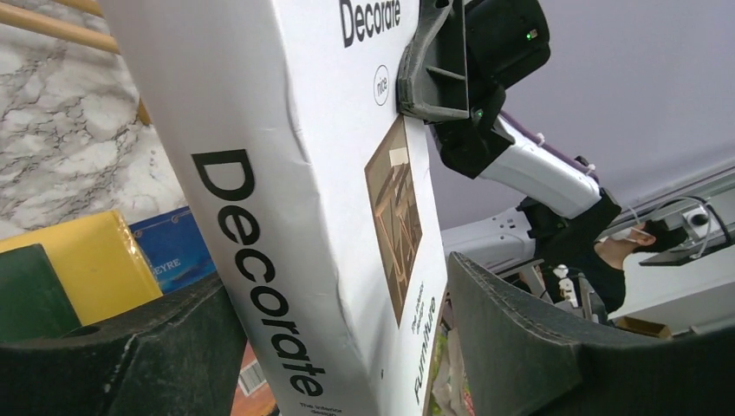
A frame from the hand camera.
[request] The yellow book at (93, 250): how far in front of the fingers, along the direction the hand points? Use metres. Number only.
[reply] 0.082
[request] Please say distance from gripper finger tip until the white book at (263, 75). Use metres. Number only.
[reply] 0.089
[request] From the wrist camera view, how far is the dark green book at (36, 311) from the fingertips? Use metres. Number only.
[reply] 0.237
[request] Where's the blue book at (166, 234) relative to the claw, left or right?
[reply] left
[request] Advance the TCP 0.2 meters along its approach direction: would it remain short of the blue book at (166, 234)?
[reply] no
[request] Is the yellow book at (93, 250) located at the right of the gripper, in this picture?
[reply] no
